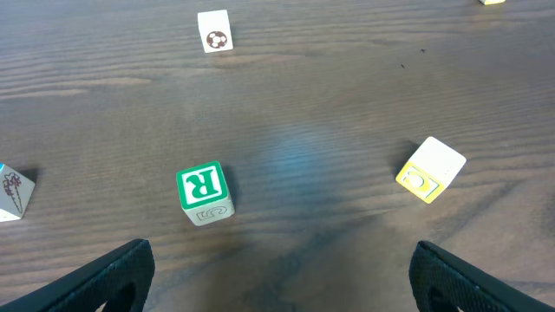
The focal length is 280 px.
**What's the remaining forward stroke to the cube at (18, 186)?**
Approx. 10.2 centimeters.

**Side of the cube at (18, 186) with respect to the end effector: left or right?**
Left.

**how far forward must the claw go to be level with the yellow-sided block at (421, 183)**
Approx. 9.9 centimeters.

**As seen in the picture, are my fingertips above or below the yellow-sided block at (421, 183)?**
Below.

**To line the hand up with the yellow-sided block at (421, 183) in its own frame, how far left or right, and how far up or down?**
10.1 centimeters to the right and 3.2 centimeters down.

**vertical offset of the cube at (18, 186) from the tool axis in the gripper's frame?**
3.8 centimeters down.

